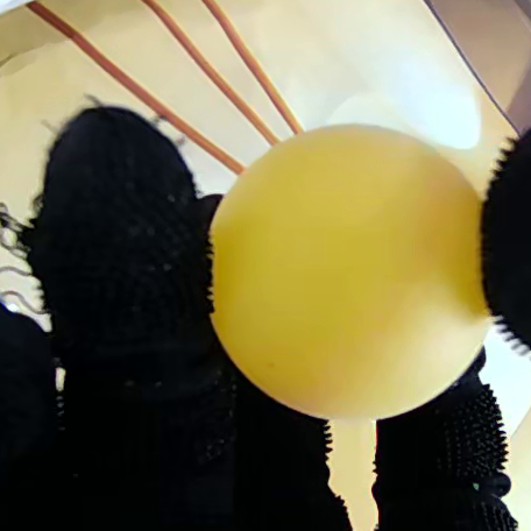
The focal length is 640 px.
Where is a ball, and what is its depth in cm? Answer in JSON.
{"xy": [349, 306], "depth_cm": 9.1}
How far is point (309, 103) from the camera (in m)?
0.64
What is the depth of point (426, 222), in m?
0.09
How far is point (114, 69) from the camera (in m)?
0.56
